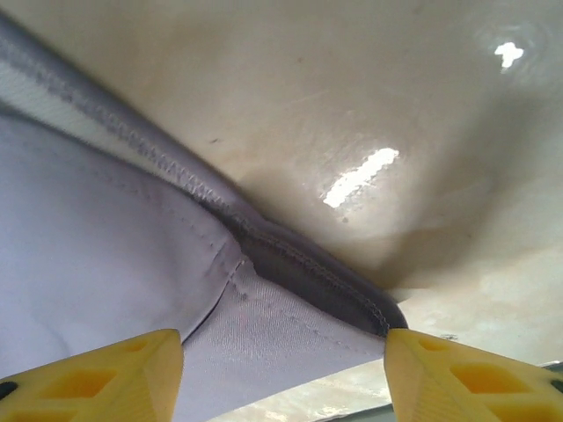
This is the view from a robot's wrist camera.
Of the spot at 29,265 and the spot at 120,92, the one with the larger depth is the spot at 29,265.
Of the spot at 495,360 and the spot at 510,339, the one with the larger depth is the spot at 510,339.
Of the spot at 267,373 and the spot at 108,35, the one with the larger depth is the spot at 267,373.
